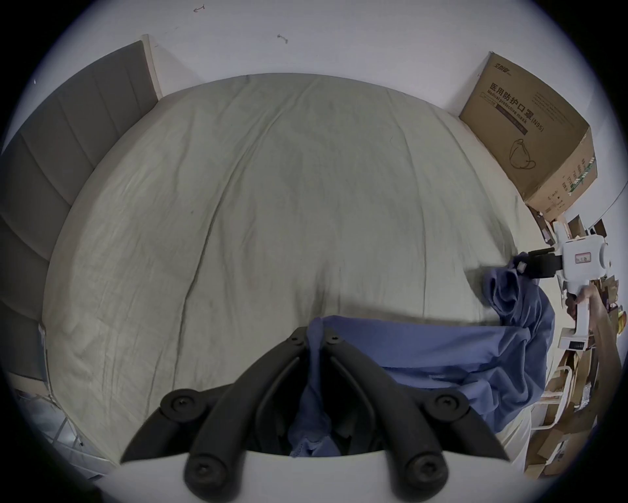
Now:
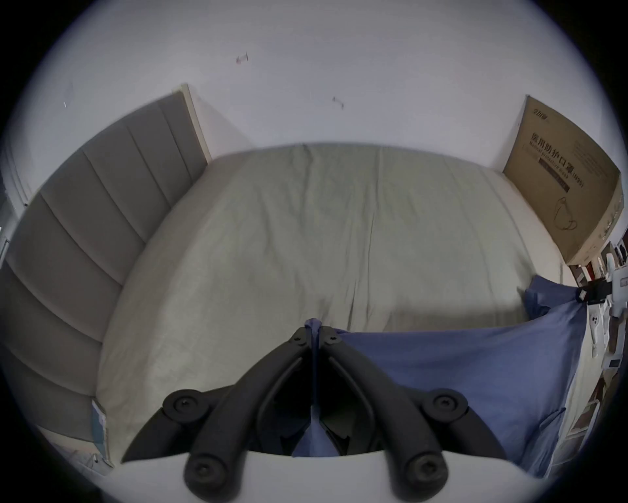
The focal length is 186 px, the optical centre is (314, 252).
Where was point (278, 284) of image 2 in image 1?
[185, 156]
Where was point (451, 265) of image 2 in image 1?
[363, 142]
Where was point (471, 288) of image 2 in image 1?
[386, 162]
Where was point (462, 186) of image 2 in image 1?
[399, 107]
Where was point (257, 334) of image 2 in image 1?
[156, 194]
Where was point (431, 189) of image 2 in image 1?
[359, 101]
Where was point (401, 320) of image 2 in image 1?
[291, 171]
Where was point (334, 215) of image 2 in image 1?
[250, 111]
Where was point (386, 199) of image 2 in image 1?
[306, 102]
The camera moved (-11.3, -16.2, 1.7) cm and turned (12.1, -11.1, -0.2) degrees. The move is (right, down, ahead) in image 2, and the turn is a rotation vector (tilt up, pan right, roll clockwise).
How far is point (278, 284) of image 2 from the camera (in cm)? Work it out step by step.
Same point in image 1: (185, 156)
Lens distortion: too large to triangulate
Estimated depth ~ 30.0 cm
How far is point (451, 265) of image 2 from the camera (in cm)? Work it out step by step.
Same point in image 1: (363, 142)
Lens distortion: too large to triangulate
Estimated depth ~ 29.5 cm
